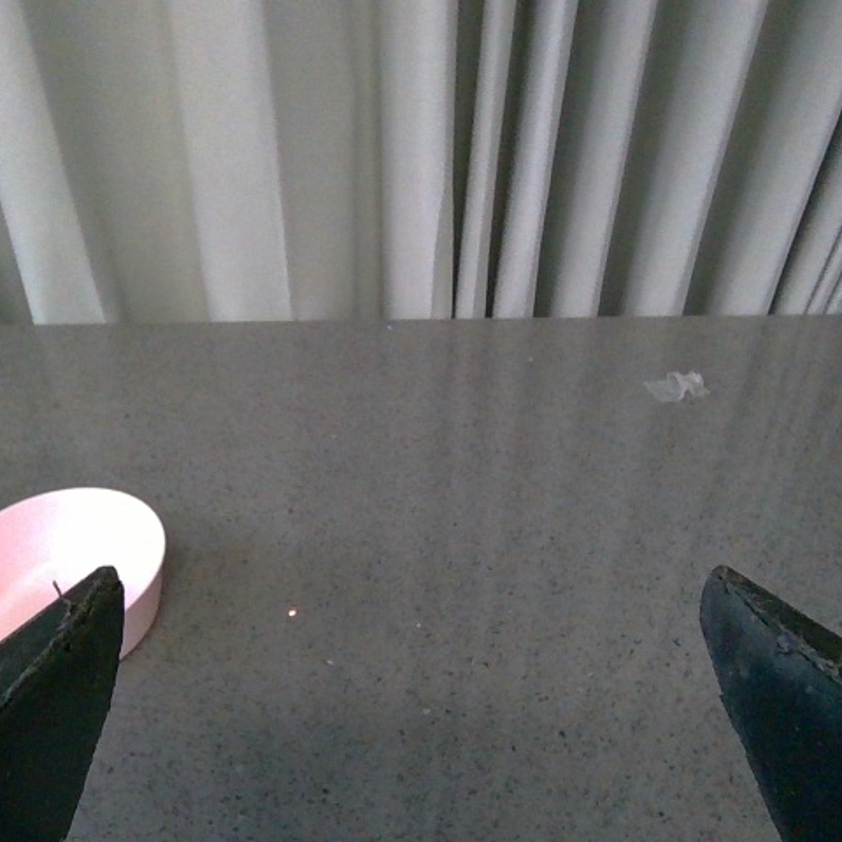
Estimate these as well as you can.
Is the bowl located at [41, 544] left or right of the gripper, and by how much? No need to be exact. left by 20 cm
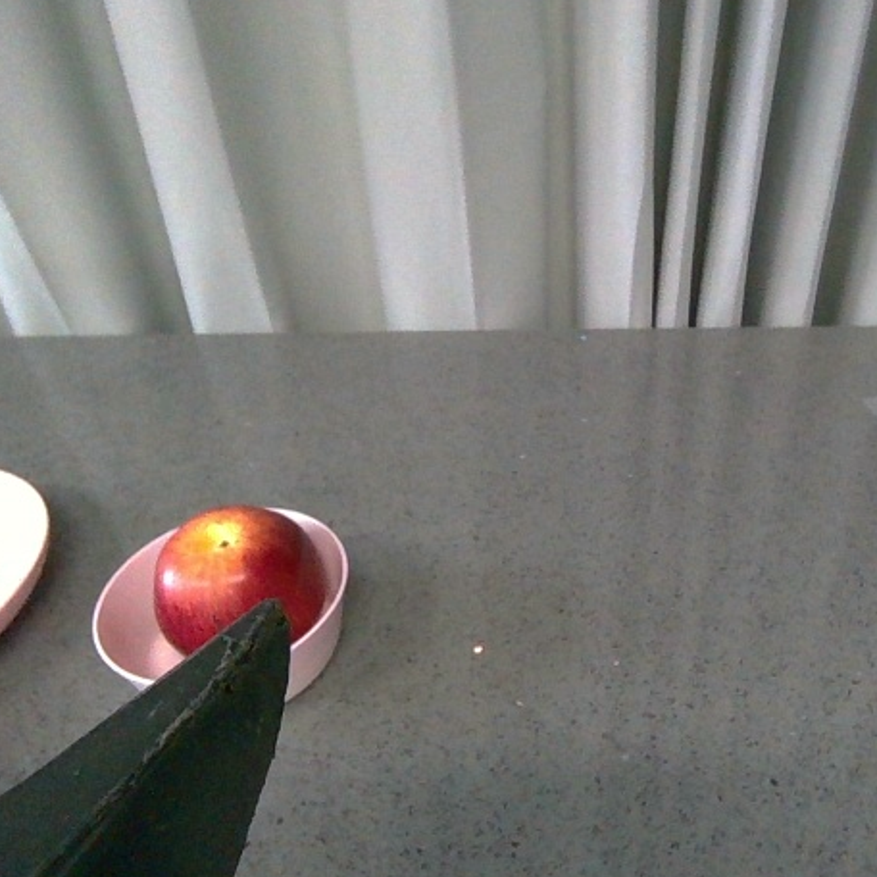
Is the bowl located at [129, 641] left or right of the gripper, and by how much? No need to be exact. left by 21 cm
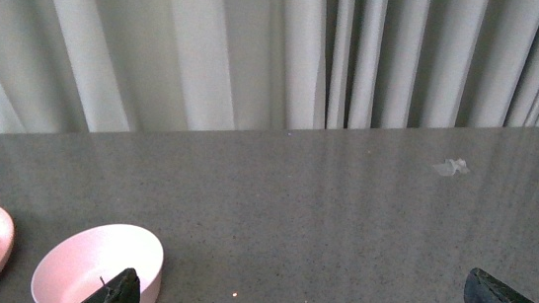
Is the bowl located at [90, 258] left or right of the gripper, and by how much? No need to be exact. left by 20 cm
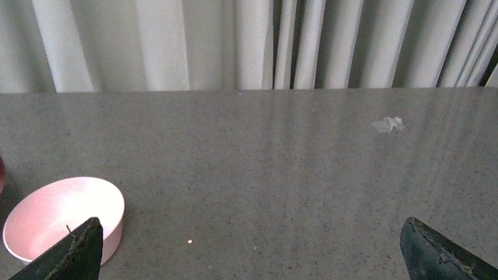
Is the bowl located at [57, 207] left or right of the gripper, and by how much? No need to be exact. left by 20 cm
